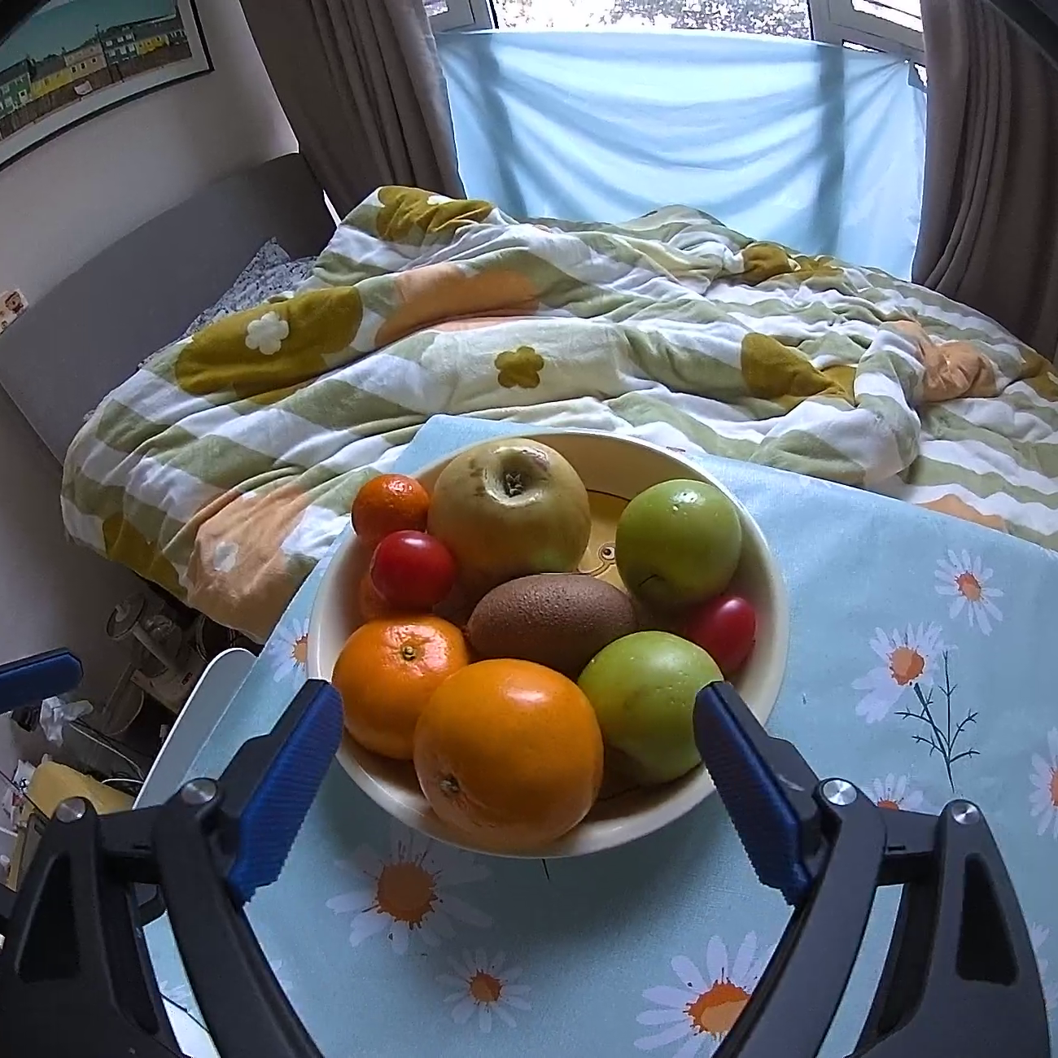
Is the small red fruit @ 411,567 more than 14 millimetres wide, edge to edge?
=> yes
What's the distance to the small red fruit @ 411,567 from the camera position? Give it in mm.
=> Somewhere near 188 millimetres.
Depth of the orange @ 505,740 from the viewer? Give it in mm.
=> The depth is 126 millimetres.
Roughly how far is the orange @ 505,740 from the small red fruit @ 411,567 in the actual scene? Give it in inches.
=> About 3.3 inches, straight-line.
